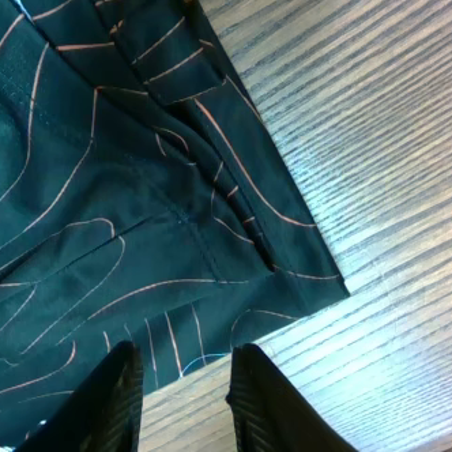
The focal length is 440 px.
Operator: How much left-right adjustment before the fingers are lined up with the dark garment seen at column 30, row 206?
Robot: left 2.1 in
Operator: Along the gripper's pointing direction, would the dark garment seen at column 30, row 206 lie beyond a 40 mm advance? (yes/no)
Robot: yes
